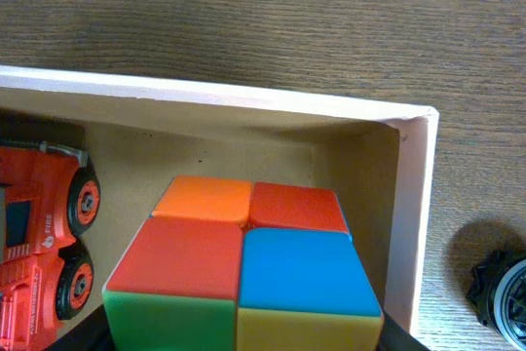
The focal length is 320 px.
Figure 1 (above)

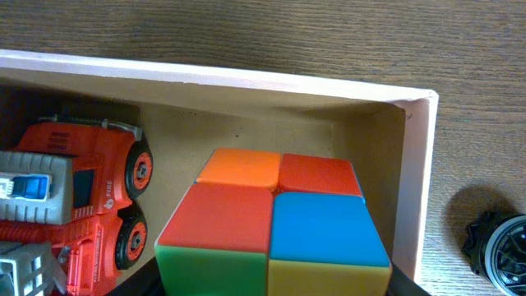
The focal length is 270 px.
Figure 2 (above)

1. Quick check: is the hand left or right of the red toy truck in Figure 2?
Right.
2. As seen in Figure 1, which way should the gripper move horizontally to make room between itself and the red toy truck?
Right.
